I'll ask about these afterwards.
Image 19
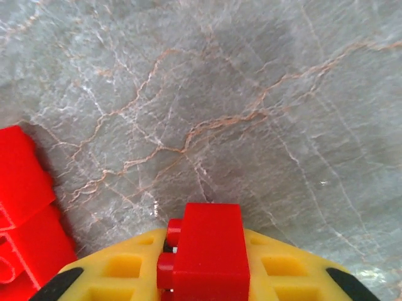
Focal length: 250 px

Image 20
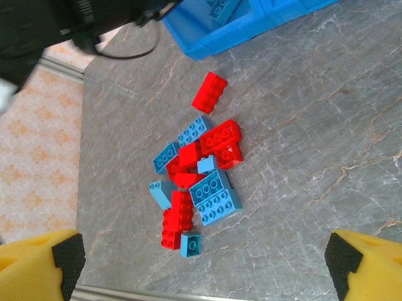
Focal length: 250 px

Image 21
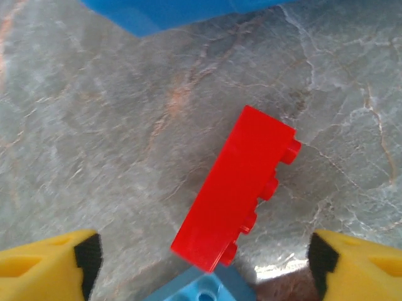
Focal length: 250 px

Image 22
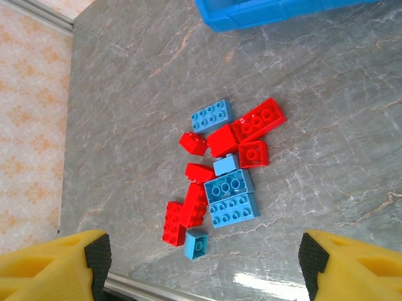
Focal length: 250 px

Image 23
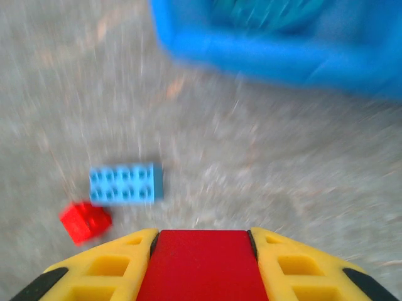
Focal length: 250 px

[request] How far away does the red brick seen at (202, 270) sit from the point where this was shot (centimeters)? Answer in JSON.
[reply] {"answer_cm": 6.3}
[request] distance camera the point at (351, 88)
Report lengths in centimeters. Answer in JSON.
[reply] {"answer_cm": 16.9}
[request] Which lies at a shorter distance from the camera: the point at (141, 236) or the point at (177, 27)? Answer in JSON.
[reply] {"answer": "point at (141, 236)"}
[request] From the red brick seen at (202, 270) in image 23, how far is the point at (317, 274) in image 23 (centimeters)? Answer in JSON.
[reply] {"answer_cm": 2.9}
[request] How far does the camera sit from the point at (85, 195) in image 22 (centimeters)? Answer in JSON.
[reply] {"answer_cm": 58.7}
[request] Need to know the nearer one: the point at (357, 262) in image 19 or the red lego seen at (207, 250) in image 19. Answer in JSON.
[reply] {"answer": "red lego seen at (207, 250) in image 19"}
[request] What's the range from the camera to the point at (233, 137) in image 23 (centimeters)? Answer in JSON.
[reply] {"answer_cm": 21.5}
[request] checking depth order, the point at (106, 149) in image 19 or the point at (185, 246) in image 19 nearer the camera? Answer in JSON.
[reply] {"answer": "point at (185, 246) in image 19"}
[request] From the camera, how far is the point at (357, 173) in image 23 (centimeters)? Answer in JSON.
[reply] {"answer_cm": 18.7}
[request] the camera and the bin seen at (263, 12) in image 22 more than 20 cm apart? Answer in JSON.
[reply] {"answer": true}
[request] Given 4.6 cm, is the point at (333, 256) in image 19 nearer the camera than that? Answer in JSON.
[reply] {"answer": false}
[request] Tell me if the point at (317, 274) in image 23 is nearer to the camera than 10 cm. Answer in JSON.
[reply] {"answer": true}
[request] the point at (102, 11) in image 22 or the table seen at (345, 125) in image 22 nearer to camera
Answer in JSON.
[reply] {"answer": "table seen at (345, 125) in image 22"}
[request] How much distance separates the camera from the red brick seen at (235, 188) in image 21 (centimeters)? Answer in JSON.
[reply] {"answer_cm": 8.7}
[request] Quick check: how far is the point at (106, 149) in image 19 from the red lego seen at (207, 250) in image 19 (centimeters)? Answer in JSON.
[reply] {"answer_cm": 5.3}
